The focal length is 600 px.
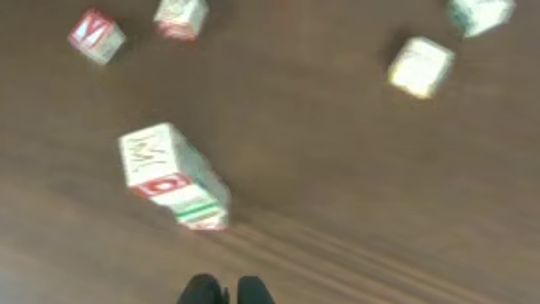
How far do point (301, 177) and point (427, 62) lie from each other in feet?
0.42

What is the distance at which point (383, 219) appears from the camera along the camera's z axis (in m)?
0.46

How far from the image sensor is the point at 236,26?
20.56 inches

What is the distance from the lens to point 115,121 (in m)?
0.51

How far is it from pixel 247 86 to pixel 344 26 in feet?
0.32

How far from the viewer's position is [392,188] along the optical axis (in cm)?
46.3

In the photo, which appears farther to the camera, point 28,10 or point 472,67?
point 28,10

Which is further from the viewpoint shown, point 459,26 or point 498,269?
point 459,26

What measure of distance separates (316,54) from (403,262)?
0.583ft

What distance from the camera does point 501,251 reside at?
1.443 ft

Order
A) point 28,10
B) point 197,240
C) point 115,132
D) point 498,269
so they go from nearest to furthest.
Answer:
point 498,269
point 197,240
point 115,132
point 28,10

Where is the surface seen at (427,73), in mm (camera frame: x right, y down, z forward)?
(116, -59, 452)

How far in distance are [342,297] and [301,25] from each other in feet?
0.73

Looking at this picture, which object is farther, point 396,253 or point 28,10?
point 28,10

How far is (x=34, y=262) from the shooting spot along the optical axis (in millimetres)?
483

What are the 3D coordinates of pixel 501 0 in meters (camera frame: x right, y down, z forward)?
(0.175, -0.115, 0.460)

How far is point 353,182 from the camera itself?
468 millimetres

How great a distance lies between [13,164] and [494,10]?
413 mm

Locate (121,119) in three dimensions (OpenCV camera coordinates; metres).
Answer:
(-0.128, -0.028, 0.511)

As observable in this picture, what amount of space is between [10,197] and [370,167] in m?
0.30

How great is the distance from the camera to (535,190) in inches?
17.68

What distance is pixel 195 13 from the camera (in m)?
0.51

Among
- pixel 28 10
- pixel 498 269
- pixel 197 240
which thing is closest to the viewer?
pixel 498 269
